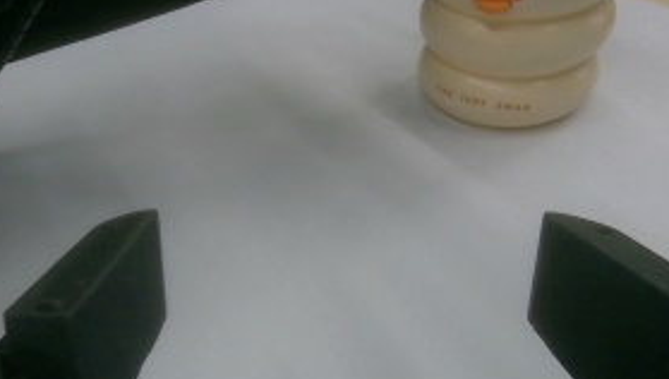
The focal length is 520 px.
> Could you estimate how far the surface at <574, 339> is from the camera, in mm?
Roughly 91 mm.
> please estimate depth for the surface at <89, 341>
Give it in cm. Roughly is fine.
7 cm, roughly.
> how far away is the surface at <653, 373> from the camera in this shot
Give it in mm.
74 mm.
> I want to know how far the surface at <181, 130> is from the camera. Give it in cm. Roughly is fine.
Close to 33 cm.
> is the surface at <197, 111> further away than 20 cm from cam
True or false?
true
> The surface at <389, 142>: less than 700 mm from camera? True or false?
true
